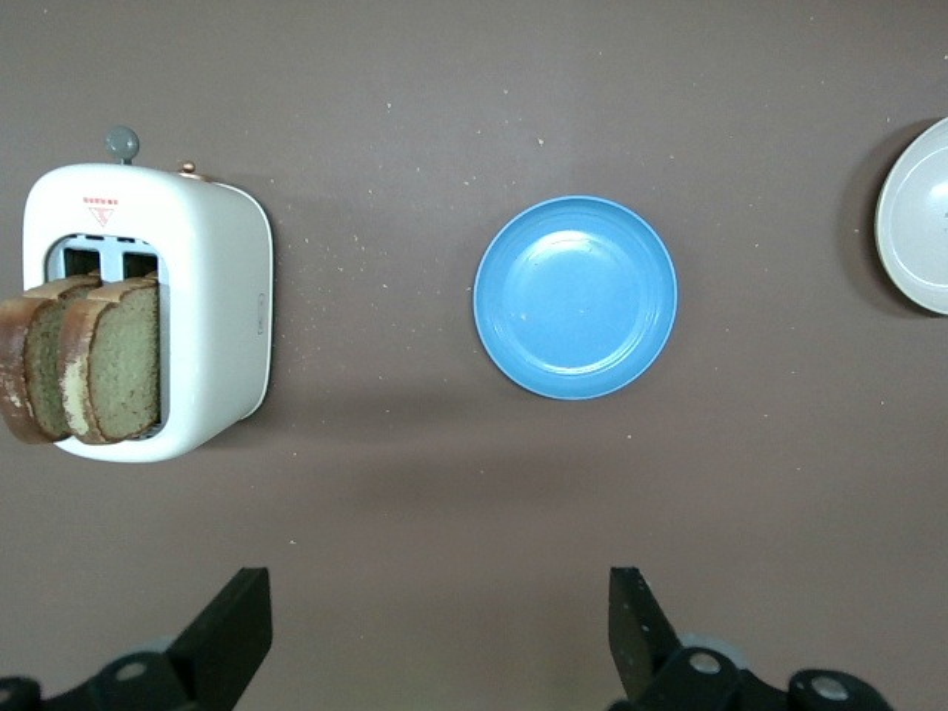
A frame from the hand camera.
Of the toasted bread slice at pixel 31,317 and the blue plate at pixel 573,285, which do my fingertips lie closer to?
The toasted bread slice, it's closer.
